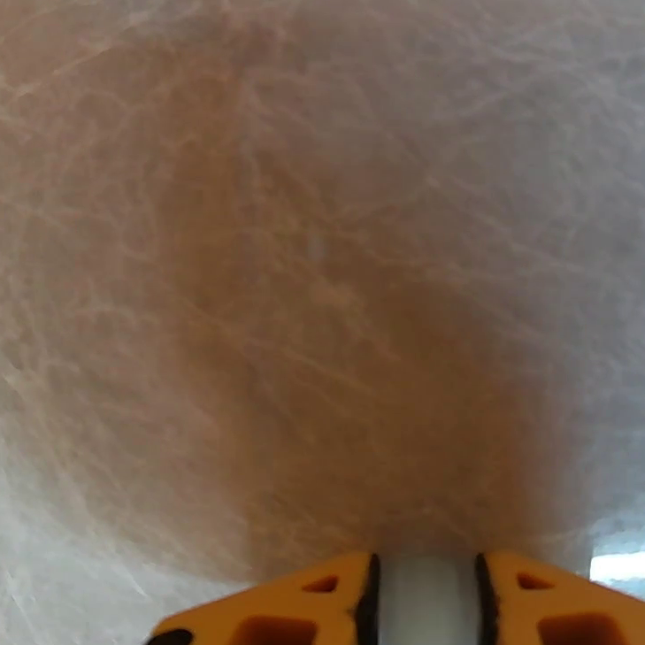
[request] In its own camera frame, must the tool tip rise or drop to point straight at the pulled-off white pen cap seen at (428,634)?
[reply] Down
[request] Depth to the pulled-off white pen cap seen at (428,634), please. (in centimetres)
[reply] 9.4 centimeters
